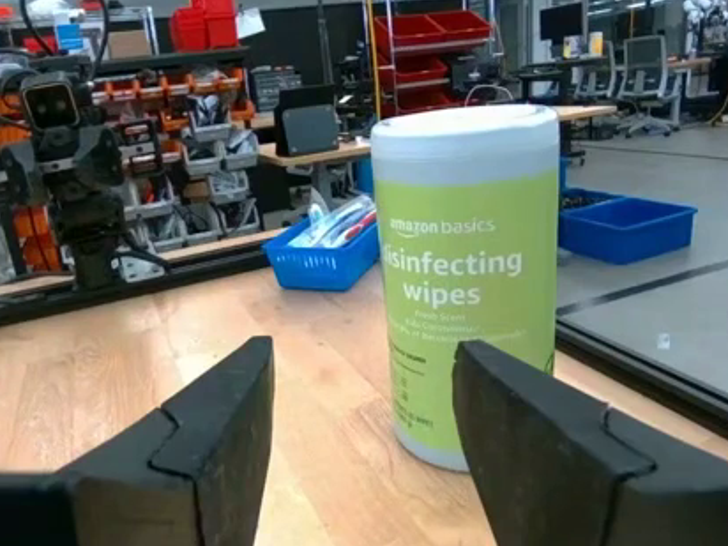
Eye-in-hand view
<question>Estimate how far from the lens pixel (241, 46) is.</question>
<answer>214.7 cm</answer>
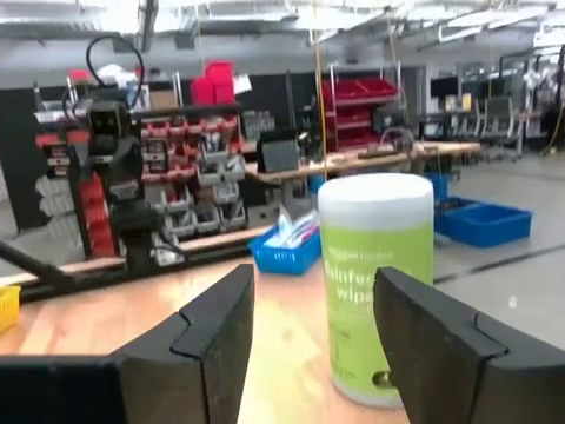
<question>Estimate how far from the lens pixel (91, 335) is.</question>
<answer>54.3 cm</answer>
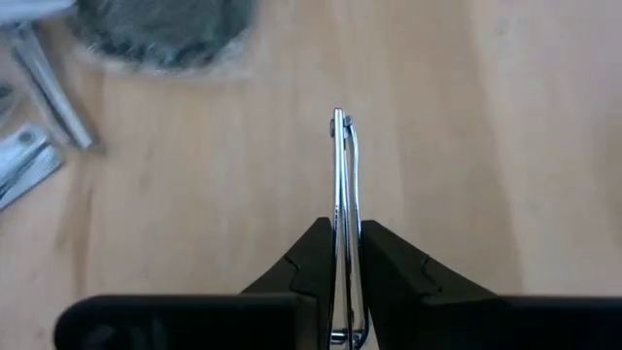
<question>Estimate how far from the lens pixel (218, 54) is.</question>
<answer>15.2 cm</answer>
